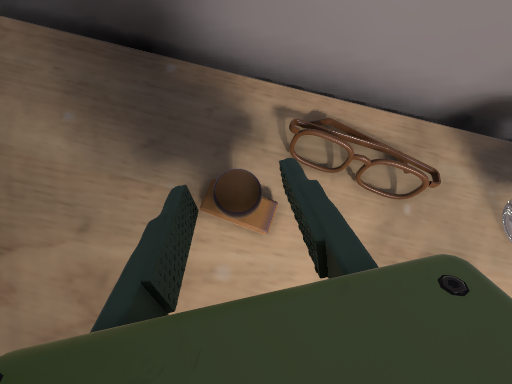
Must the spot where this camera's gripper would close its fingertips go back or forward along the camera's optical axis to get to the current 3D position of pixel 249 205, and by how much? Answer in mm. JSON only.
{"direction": "back", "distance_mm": 21}

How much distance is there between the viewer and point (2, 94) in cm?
20.9

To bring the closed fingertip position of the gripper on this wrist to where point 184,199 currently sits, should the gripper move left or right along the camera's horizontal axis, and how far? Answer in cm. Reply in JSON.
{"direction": "left", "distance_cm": 2.9}

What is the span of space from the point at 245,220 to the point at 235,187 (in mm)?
62

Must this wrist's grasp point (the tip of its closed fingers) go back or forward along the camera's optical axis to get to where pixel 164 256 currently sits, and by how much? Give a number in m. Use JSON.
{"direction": "back", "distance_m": 0.057}

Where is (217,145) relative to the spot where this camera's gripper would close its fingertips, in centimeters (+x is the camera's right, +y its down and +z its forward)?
(-2.5, -3.8, 6.3)

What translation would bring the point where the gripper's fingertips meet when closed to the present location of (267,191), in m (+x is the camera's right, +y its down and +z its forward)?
(0.024, 0.007, 0.055)

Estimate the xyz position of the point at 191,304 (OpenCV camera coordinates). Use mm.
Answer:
(-53, 93, 175)

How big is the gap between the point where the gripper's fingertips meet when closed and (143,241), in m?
0.070

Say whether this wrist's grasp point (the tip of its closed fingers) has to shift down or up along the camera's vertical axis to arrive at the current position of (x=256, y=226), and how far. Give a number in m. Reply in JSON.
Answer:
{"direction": "down", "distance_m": 0.036}

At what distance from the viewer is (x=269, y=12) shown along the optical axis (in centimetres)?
18.3

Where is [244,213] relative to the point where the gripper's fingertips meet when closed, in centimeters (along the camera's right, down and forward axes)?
(0.6, 2.0, -1.9)

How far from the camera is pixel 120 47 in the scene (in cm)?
22.9

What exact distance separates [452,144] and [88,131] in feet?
1.209

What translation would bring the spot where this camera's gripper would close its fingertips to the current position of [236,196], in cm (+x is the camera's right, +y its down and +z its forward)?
(0.2, 1.0, -2.4)

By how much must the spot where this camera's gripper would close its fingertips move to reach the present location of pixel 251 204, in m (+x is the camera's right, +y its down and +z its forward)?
(0.011, 0.015, -0.021)

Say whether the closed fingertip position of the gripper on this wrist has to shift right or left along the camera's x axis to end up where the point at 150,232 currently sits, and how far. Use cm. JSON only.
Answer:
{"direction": "left", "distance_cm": 3.5}

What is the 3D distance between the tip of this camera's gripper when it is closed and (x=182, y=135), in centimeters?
9.9

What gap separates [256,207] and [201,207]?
0.066 meters

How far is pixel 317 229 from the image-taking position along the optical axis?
0.076 metres
